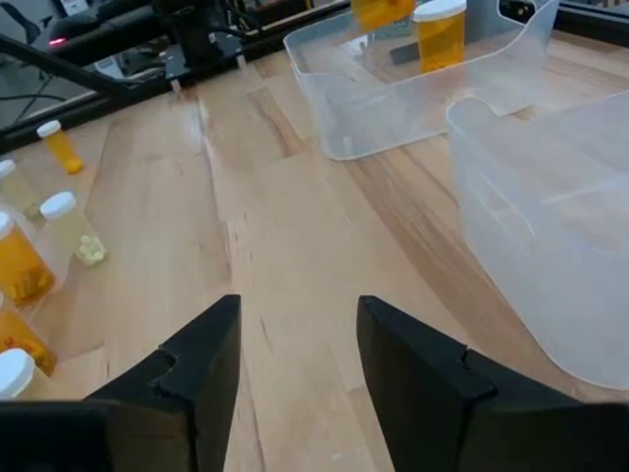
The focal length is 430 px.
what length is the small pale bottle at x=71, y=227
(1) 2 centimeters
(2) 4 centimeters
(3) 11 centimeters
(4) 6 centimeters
4
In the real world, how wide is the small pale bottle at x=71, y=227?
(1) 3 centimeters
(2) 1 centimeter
1
